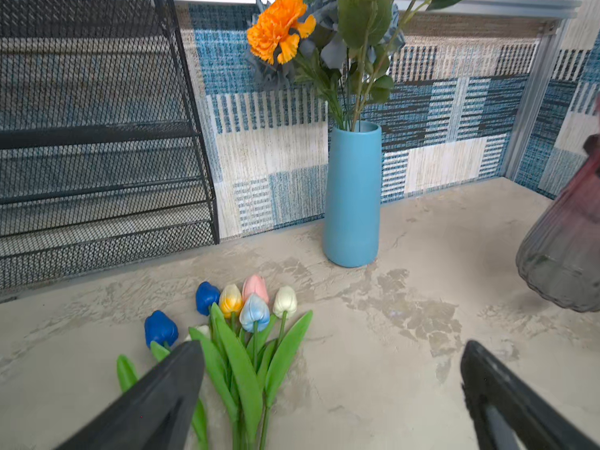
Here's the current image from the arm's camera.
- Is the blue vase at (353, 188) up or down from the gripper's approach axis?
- down
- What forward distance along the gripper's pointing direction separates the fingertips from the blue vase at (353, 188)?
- 298 mm
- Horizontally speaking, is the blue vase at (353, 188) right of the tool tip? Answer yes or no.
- yes
